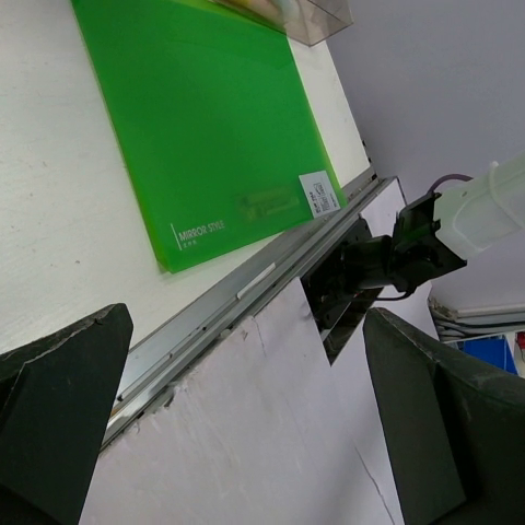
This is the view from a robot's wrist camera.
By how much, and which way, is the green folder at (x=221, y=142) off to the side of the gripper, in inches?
Left 1.3 in
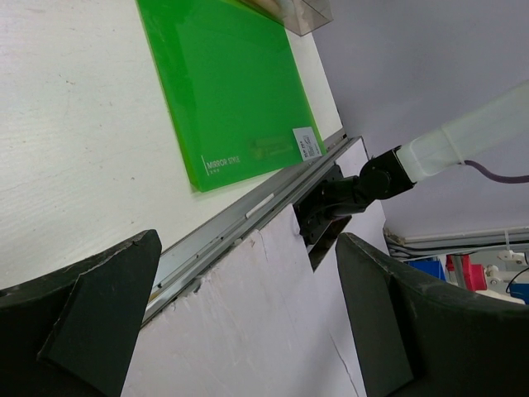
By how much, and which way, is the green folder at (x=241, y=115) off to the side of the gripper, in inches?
Left 0.7 in
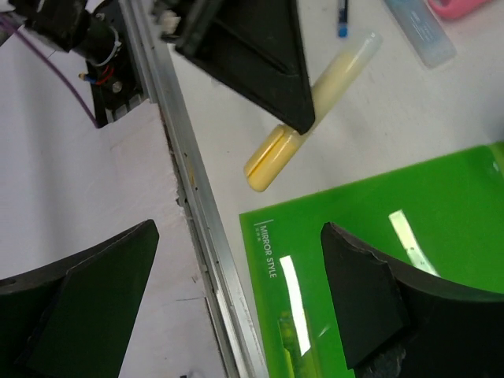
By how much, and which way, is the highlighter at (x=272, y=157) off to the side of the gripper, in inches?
Right 0.7 in
